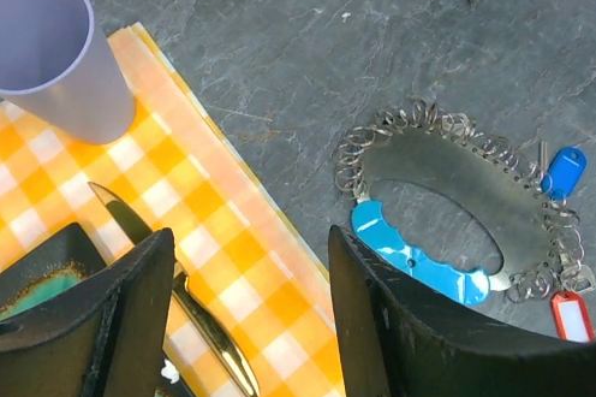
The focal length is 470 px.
Exercise: find the lateral displacement from the fingertips to the lilac plastic cup. (Unit: centimeters) Number only. Use signs: + is right.
-16.0
Tell me whether the red tag located at x=567, y=304 sits left of the fingers.
no
Is the gold-handled table knife on the left or right of the gripper as seen in the photo?
left
Give the along-axis distance from the fingertip plane to the gold-handled table knife. (Unit: centimeters) Number only.
13.7
Along the approach direction, how far is the red tag located at x=567, y=304 past the fingertips? (Unit: centimeters) Number only.
6.4
